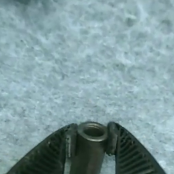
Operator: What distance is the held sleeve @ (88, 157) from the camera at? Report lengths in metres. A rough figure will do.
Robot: 0.11 metres
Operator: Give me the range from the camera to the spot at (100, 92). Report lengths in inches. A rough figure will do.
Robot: 4 inches
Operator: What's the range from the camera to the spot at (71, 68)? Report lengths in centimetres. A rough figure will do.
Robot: 11 centimetres
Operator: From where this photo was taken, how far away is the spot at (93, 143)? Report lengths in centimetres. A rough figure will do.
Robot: 11 centimetres
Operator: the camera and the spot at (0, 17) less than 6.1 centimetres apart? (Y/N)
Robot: N
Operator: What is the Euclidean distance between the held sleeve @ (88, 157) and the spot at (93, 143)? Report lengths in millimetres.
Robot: 10 millimetres
